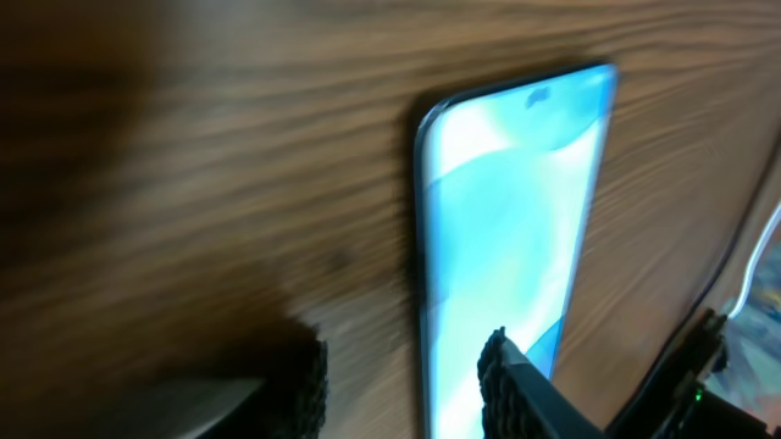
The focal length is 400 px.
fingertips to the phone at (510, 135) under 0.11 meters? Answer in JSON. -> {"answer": true}
